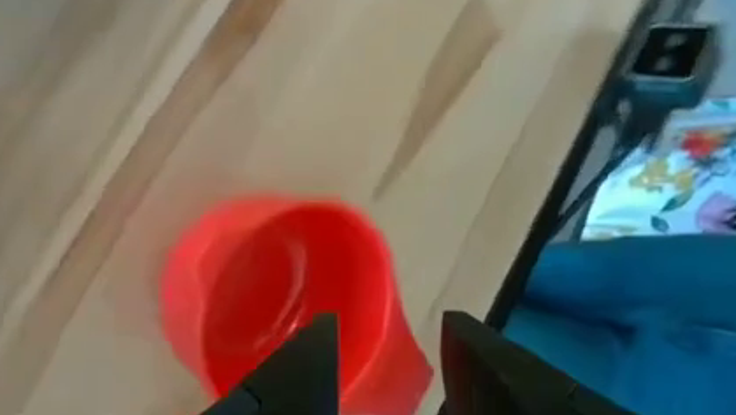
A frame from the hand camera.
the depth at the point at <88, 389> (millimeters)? 192 millimeters
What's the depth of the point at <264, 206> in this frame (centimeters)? 20.7 centimeters
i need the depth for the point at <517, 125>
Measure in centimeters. 33.1 centimeters
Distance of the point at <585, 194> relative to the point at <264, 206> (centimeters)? 24.6 centimeters
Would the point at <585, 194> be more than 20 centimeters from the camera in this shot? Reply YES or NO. YES
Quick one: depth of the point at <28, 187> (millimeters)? 172 millimeters
